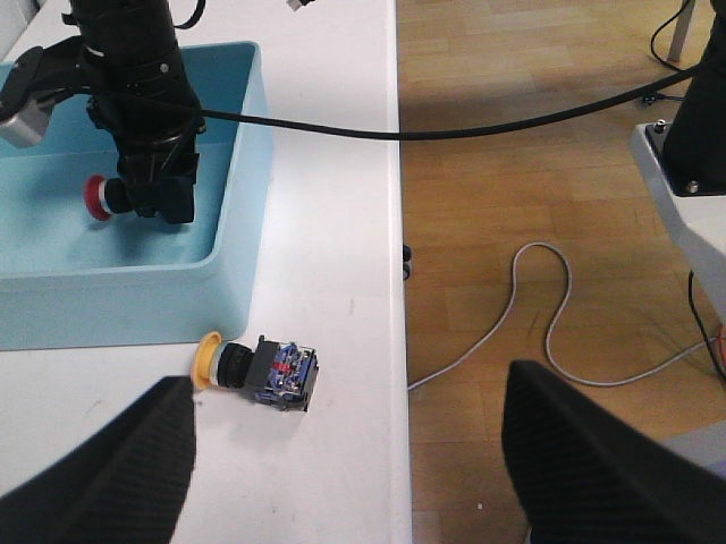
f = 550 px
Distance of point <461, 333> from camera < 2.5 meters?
Yes.
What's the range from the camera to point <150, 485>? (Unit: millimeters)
About 86 millimeters.
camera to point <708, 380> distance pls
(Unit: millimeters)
About 1197 millimeters.
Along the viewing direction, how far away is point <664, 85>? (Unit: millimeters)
About 365 millimeters.
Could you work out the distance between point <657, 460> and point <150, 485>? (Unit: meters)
About 0.074 meters.
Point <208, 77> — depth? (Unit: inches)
About 19.5 inches.
